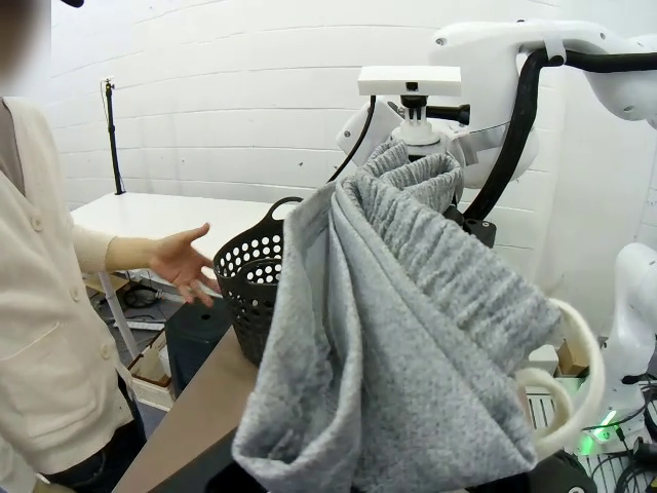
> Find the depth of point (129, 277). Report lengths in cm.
228.6 centimetres
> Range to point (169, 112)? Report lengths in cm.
172.4 centimetres
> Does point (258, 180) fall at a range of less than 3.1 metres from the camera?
yes
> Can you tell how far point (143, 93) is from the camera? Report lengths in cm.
171.3 centimetres
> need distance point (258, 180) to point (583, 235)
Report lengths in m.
1.583 metres
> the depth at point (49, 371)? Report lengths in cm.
38.2 centimetres
